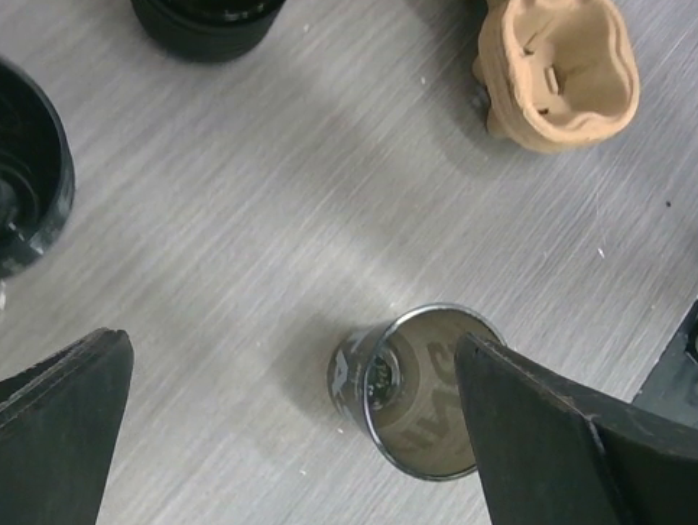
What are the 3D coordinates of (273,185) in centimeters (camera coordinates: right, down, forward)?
(-4.9, -4.9, 36.3)

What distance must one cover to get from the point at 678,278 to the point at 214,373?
1.272 feet

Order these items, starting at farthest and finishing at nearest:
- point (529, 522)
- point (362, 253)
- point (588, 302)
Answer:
1. point (588, 302)
2. point (362, 253)
3. point (529, 522)

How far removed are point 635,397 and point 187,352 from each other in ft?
1.145

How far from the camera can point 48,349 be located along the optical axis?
30.3 centimetres

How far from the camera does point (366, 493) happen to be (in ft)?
1.199

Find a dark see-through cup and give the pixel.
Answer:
(416, 388)

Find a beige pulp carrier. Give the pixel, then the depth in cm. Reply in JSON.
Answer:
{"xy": [554, 31], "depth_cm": 41.4}

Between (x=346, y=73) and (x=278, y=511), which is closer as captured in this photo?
(x=278, y=511)

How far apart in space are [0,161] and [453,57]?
1.019 feet

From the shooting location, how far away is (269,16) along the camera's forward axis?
304 mm

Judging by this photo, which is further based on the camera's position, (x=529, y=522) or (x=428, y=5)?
(x=428, y=5)

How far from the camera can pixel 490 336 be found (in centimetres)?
30.7

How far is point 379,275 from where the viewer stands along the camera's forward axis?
0.385 m

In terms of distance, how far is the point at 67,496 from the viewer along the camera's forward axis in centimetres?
10.4

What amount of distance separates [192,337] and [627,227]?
35.4 cm

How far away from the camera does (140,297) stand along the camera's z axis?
325mm

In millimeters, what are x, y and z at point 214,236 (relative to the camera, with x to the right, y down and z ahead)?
(-83, -16, 345)

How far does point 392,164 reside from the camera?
39.7 cm
